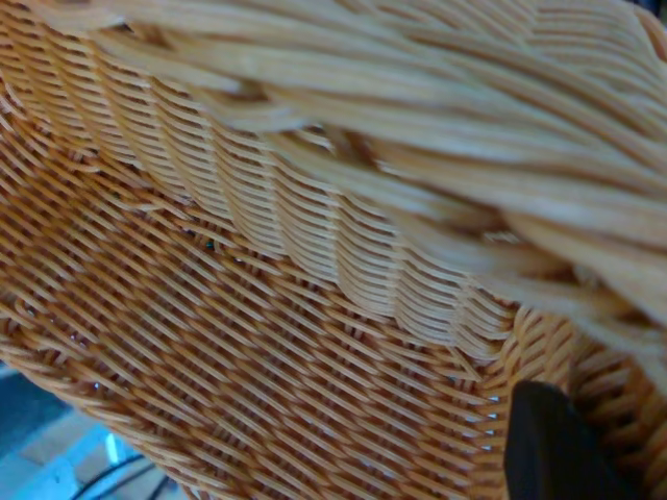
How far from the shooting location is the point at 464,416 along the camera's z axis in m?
0.230

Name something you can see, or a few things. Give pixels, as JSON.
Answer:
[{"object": "brown weave", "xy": [260, 343]}]
